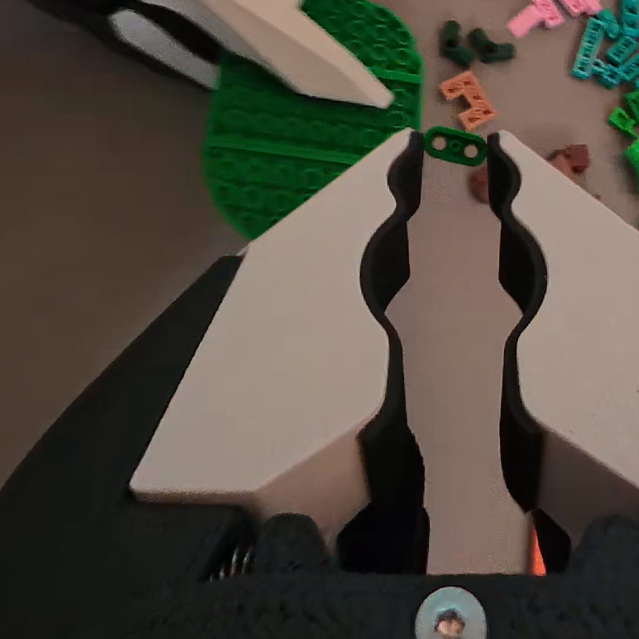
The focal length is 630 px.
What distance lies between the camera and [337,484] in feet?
0.25

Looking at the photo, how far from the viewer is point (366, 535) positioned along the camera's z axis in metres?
0.24

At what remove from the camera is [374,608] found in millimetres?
57

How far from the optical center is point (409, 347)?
9.74 inches

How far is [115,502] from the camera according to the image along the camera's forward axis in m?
0.07

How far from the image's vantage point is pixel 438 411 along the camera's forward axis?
244 mm

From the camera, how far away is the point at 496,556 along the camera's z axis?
23.8 centimetres

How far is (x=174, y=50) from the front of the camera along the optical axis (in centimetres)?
21.8
